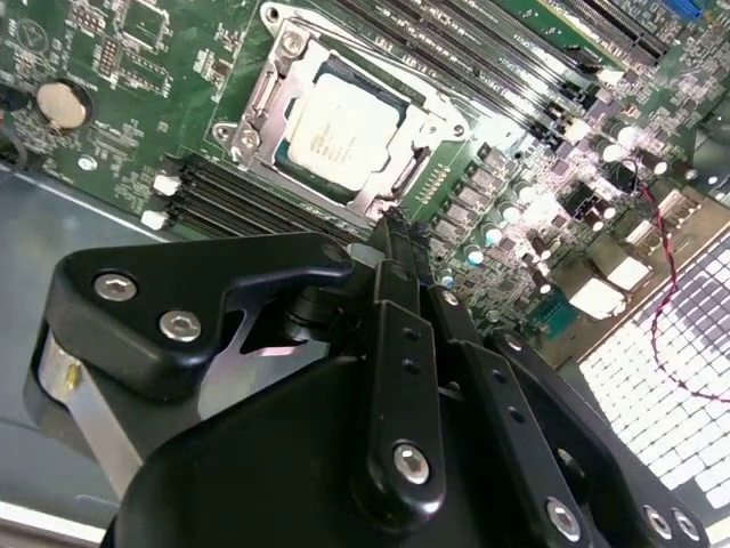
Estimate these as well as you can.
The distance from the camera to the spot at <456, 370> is 9.7 cm.
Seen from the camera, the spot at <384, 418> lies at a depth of 6.8 cm.
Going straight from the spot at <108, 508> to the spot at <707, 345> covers 21.9 cm.
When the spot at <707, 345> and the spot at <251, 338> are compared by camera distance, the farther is the spot at <707, 345>.
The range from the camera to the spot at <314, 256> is 10.7 cm.
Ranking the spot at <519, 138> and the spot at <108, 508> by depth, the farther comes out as the spot at <519, 138>.
